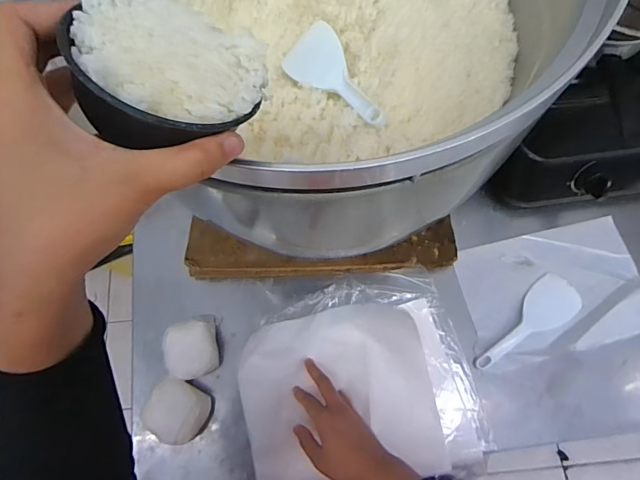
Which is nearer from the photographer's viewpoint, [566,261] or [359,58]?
[359,58]

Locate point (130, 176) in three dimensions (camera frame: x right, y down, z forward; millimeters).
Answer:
(-85, -28, 180)

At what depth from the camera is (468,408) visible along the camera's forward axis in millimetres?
569

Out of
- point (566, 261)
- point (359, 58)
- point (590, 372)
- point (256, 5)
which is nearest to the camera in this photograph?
point (359, 58)

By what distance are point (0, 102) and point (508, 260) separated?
649 mm

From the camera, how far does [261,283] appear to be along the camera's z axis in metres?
0.64

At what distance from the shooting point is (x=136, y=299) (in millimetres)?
623

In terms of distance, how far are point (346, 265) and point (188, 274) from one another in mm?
250

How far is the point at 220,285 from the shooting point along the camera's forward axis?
2.118 feet

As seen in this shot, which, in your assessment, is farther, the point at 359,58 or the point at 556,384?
the point at 556,384

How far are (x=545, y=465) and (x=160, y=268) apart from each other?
4.397ft

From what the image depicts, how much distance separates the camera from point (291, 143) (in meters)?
0.40

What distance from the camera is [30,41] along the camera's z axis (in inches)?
6.86

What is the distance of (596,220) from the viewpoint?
66.2 centimetres

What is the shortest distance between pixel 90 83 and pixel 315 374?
46.2 centimetres

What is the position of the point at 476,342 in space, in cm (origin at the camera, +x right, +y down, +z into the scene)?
(23.2, 15.2, 59.8)

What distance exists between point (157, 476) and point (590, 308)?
2.177 feet

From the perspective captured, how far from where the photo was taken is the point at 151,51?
0.626ft

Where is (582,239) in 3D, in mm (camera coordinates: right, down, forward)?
(433, -1, 666)

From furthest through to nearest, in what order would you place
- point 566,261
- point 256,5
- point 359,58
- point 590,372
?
1. point 566,261
2. point 590,372
3. point 256,5
4. point 359,58

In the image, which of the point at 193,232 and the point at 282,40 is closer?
the point at 282,40

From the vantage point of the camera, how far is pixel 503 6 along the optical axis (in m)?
0.44

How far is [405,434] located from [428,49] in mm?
480
